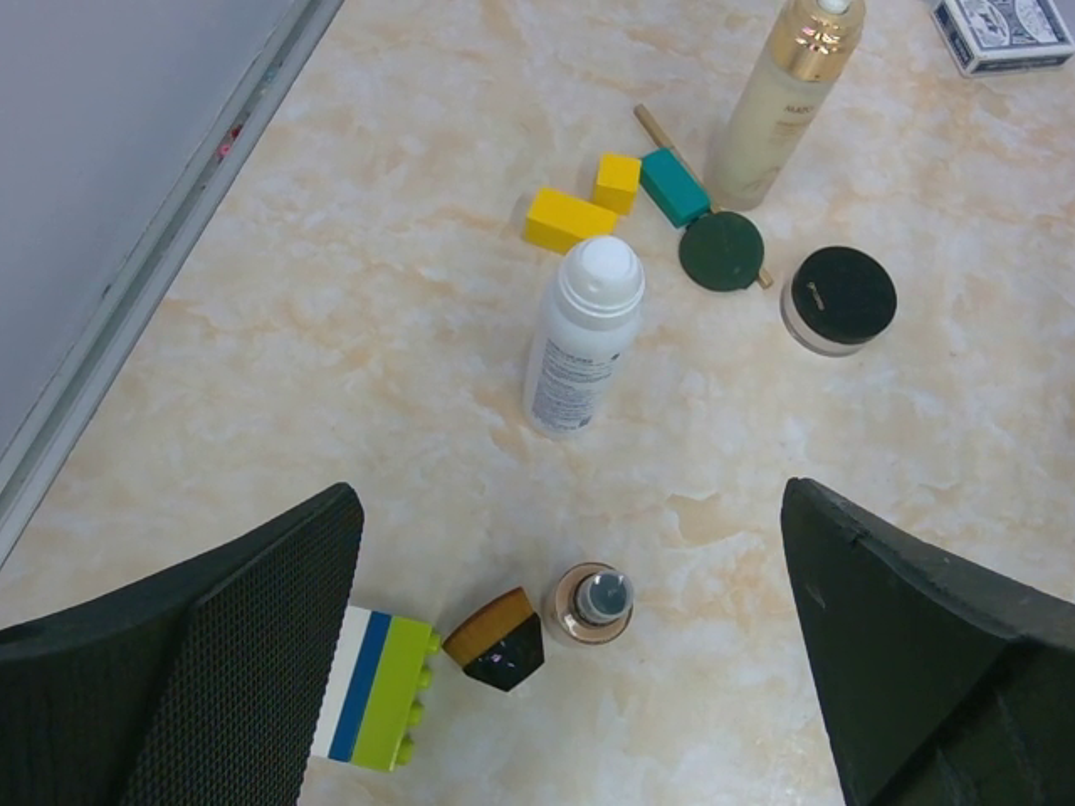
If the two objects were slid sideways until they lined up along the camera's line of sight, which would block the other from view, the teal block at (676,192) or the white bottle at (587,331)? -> the white bottle
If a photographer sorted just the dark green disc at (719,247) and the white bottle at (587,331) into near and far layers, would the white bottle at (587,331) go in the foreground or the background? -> the foreground
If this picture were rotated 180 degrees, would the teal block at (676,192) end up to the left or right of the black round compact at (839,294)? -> right
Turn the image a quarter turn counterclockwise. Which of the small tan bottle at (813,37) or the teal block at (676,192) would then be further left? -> the small tan bottle
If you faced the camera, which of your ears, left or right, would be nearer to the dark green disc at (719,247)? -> left
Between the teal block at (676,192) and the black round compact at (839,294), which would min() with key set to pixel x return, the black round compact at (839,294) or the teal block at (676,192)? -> the teal block
